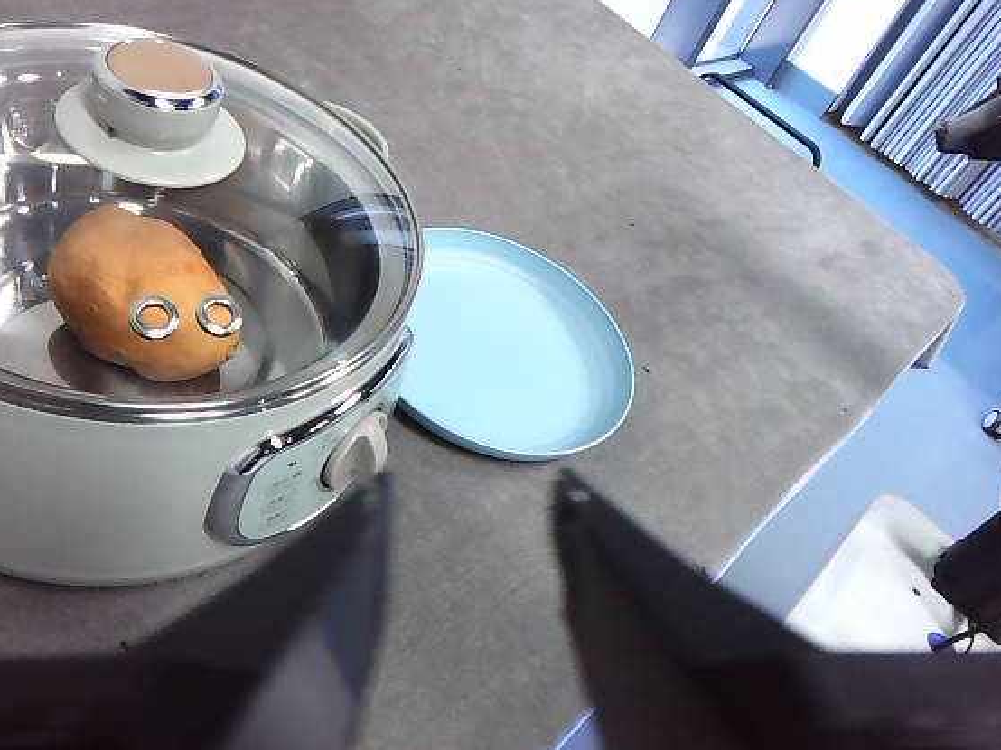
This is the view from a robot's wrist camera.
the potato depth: 14.1 inches
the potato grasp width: 3.5 inches
